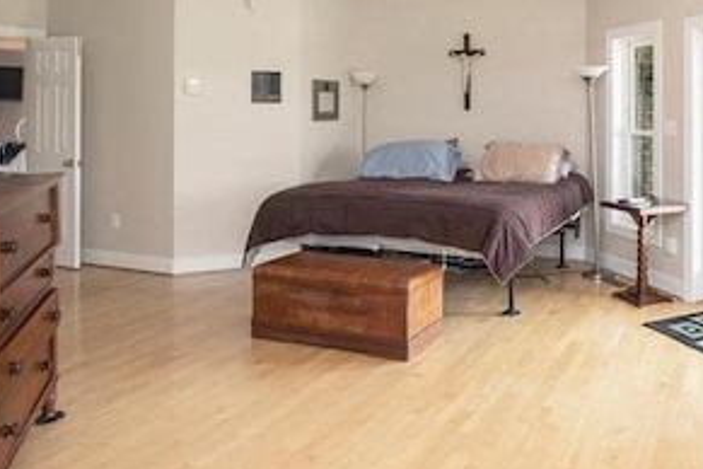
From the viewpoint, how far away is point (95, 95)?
6007 mm

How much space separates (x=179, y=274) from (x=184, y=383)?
231cm

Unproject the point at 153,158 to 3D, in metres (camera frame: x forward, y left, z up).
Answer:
(5.82, 1.55, 0.67)

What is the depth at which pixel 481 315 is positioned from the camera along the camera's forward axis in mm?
4374

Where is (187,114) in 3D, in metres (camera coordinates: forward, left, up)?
(5.67, 1.27, 1.01)

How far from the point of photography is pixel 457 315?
14.5ft

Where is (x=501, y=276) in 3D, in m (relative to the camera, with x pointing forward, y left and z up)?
(3.92, -0.93, -0.25)

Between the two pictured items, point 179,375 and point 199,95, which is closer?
point 179,375

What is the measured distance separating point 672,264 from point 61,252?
5070 millimetres

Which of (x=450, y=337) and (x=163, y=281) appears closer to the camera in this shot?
(x=450, y=337)

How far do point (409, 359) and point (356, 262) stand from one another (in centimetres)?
73

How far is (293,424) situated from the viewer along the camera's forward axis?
3091 millimetres

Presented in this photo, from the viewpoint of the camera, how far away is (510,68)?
567cm

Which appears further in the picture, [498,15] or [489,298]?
[498,15]

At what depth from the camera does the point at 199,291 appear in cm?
533

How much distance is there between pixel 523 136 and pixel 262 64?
7.79 feet

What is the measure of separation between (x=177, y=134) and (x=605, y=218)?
11.8 feet

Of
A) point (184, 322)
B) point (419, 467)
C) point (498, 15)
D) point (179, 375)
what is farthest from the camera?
point (498, 15)

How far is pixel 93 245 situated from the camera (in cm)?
631

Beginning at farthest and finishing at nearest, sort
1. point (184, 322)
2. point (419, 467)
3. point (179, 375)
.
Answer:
point (184, 322)
point (179, 375)
point (419, 467)

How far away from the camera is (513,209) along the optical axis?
4080mm

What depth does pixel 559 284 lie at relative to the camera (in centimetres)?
498

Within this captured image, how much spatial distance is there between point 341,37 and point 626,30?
2.75 meters
